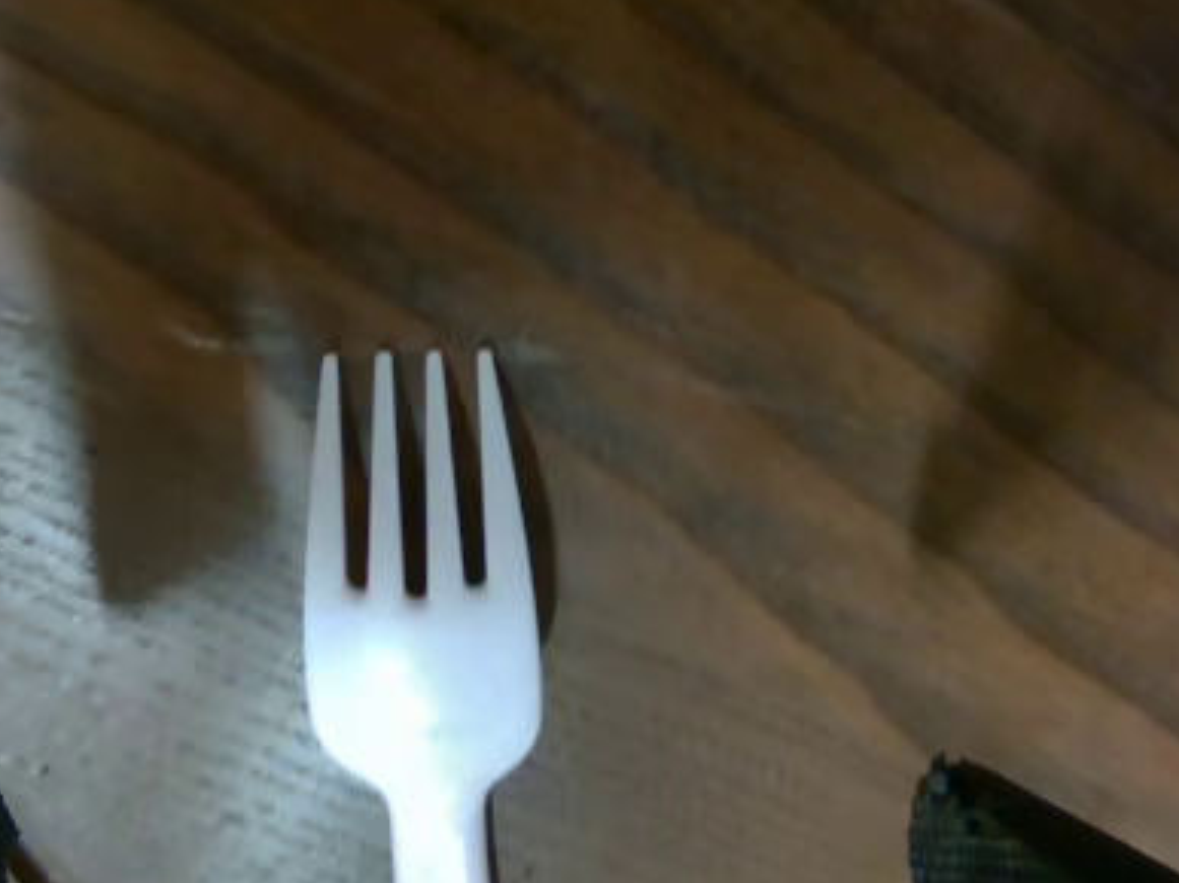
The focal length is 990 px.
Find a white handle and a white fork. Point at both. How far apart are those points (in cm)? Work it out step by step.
White handle: pixel (443, 872), depth ≈ 13.1 cm
White fork: pixel (421, 662), depth ≈ 11.3 cm
Offset in the image plane ≈ 3.2 cm
Depth offset = 13.1 - 11.3 = 1.8 cm
Straight-line distance = sqrt(offset in the image plane^2 + depth offset^2) = sqrt(3.2^2 + 1.8^2) = 3.7 cm
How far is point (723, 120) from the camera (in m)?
0.09
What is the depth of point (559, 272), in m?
0.10
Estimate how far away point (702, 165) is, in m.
0.09
